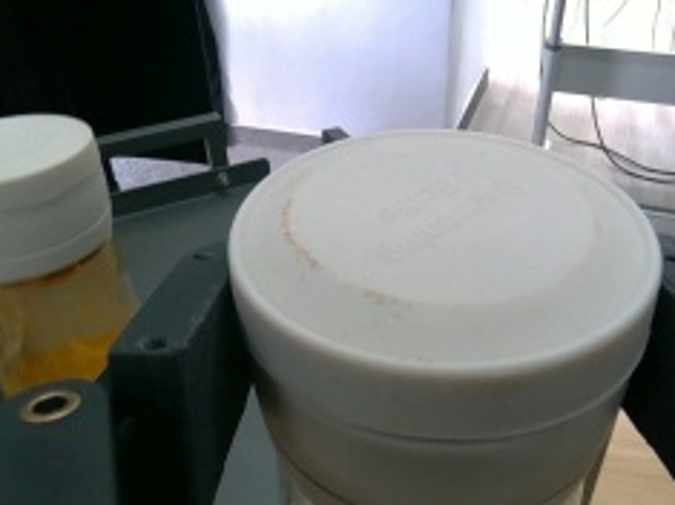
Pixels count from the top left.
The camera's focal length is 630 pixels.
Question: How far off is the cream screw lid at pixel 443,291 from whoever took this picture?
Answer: Roughly 7 centimeters from the viewpoint.

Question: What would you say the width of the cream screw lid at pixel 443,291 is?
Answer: Somewhere near 5 centimeters.

